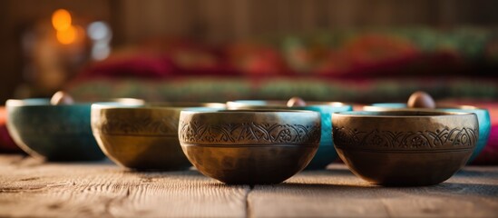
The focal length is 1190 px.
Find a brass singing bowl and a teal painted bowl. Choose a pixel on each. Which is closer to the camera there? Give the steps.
Brass singing bowl: pixel (249, 143), depth ≈ 110.6 cm
Teal painted bowl: pixel (53, 130), depth ≈ 142.0 cm
Comparison: 110.6 < 142.0
Answer: brass singing bowl
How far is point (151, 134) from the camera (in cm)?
127.1
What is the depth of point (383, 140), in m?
1.11
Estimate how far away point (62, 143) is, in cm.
142.5
